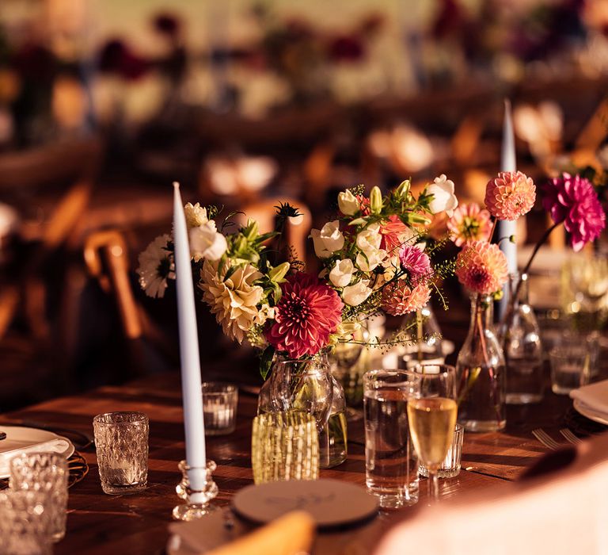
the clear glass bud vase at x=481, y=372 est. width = 0.05 m
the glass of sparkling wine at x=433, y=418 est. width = 0.04 m
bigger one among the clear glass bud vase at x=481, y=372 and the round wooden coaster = the clear glass bud vase
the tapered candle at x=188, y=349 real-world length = 0.29 m
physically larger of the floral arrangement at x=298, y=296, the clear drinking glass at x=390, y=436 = the floral arrangement
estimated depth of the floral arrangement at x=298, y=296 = 1.62 m
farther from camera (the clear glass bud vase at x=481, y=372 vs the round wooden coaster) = the clear glass bud vase
